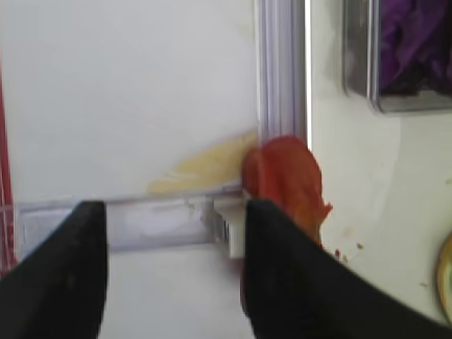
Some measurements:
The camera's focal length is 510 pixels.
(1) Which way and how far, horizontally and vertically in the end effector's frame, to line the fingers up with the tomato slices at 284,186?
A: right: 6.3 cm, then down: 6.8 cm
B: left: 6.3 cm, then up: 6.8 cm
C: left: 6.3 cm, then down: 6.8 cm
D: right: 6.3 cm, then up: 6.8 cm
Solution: A
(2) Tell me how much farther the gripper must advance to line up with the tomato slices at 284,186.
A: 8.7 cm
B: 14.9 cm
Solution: B
